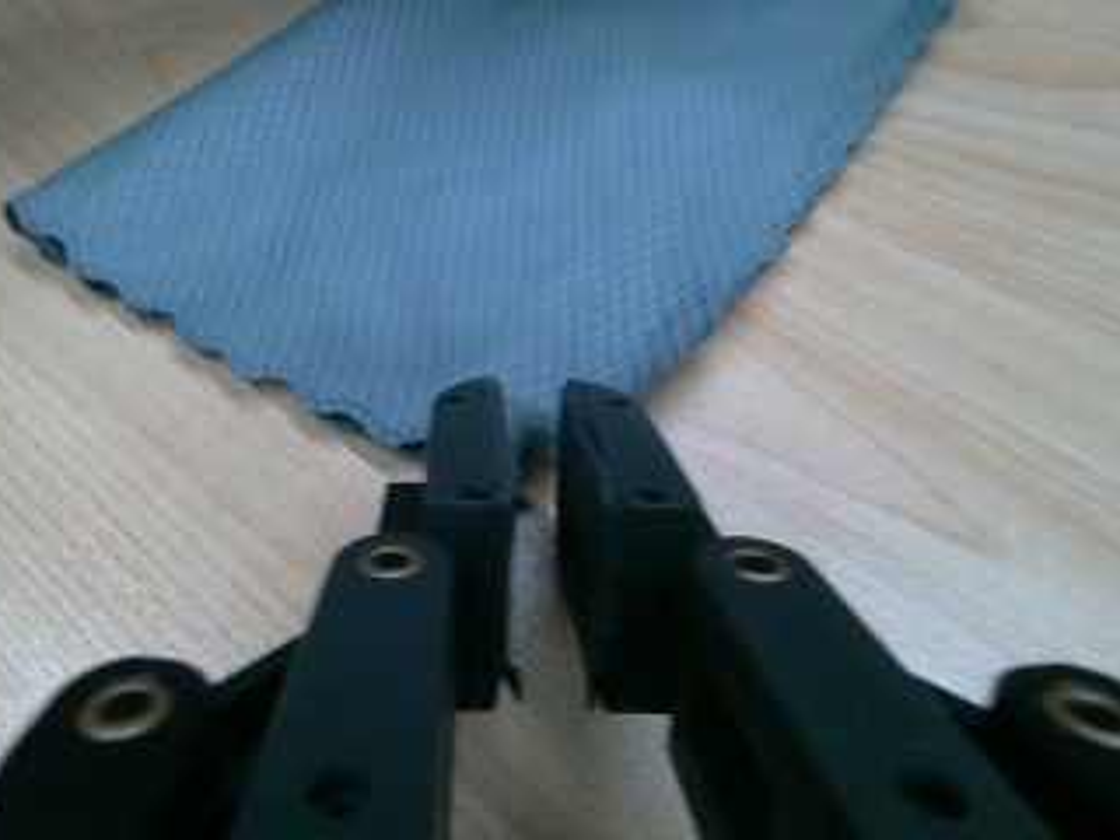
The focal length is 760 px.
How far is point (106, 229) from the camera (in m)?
0.14
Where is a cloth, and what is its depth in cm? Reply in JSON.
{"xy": [477, 187], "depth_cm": 14.5}
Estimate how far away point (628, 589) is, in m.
0.07
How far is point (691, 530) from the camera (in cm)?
7.4
